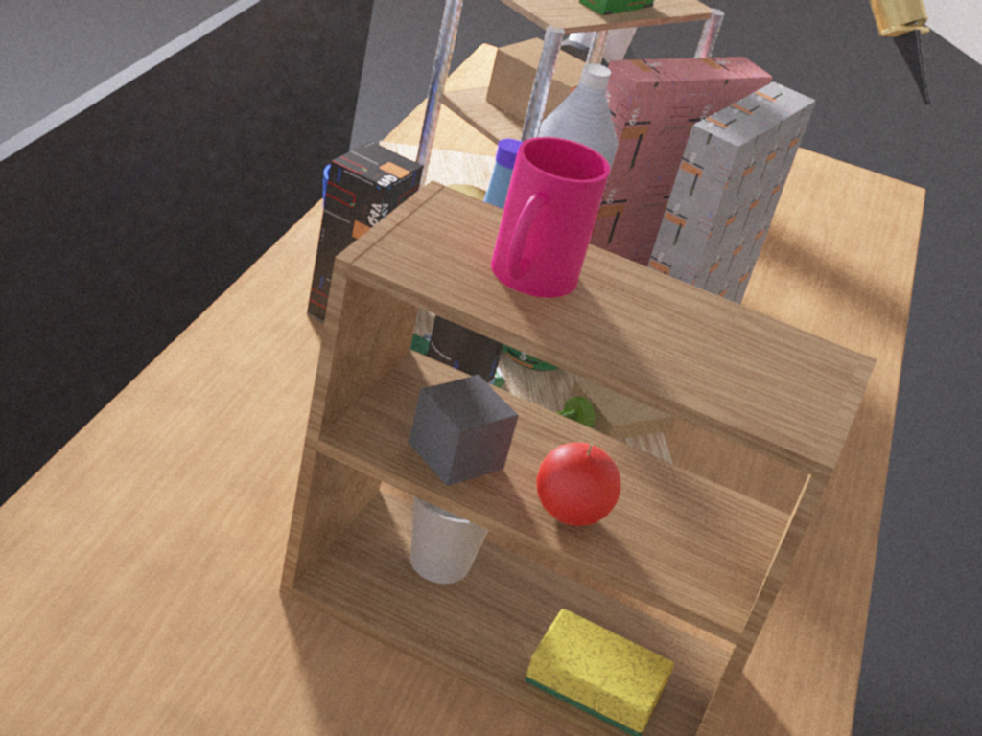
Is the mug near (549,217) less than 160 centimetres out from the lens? Yes
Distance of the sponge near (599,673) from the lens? 114.7 centimetres
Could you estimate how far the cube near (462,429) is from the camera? 106.0 centimetres
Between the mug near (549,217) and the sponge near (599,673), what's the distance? 39.6 centimetres
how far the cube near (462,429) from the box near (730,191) 55.8 centimetres
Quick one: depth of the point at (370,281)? 101.1 centimetres
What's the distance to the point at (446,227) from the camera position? 108.4 centimetres
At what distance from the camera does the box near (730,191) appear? 148.3 centimetres
